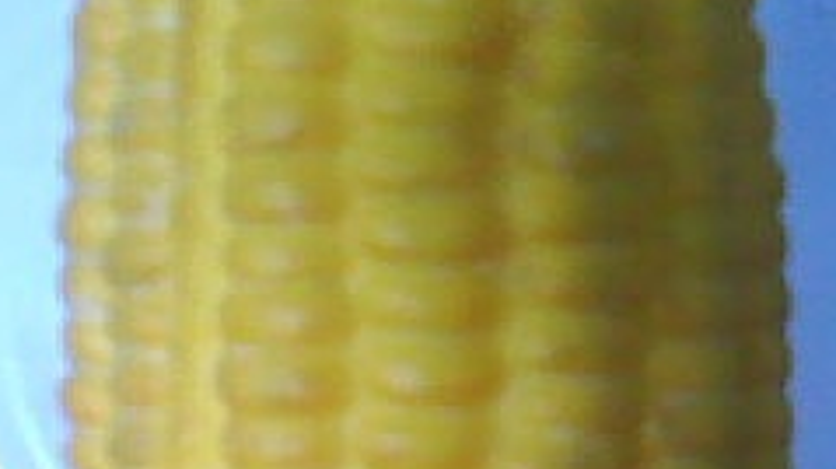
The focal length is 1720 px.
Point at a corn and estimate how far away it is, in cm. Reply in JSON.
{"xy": [428, 358], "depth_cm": 8.4}
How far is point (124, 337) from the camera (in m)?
0.091
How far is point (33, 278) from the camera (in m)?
0.230
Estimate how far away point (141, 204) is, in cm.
9.1
